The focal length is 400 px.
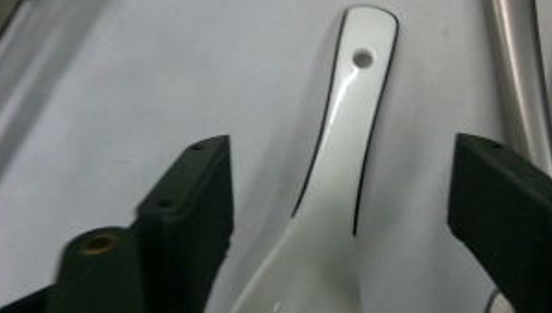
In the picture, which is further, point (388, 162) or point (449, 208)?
point (388, 162)

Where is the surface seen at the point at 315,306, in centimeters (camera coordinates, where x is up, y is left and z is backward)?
(-4.3, -1.2, -11.8)

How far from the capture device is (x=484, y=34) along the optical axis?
12.0 centimetres

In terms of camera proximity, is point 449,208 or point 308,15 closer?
point 449,208

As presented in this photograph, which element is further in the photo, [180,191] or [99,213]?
[99,213]

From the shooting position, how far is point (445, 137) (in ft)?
0.397

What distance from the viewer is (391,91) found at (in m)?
0.123

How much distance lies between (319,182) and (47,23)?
4.04 inches

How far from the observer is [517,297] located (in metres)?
0.074

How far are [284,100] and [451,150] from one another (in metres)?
0.054

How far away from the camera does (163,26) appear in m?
0.131

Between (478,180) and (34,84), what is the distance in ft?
0.443

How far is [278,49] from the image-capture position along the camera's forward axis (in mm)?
127

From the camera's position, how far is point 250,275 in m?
0.127

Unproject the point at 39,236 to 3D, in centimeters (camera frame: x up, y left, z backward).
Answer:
(-2.5, 7.4, -13.5)

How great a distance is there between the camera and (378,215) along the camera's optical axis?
123mm

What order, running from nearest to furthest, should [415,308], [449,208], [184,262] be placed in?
[184,262] → [449,208] → [415,308]

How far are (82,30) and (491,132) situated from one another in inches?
5.32

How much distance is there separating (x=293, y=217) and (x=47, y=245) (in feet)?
0.260

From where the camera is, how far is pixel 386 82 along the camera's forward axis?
0.123m

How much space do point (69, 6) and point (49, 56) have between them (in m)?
0.018

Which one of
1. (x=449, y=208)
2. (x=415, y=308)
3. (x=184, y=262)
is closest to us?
(x=184, y=262)

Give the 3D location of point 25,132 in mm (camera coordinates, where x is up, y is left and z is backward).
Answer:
(8, 80, -135)
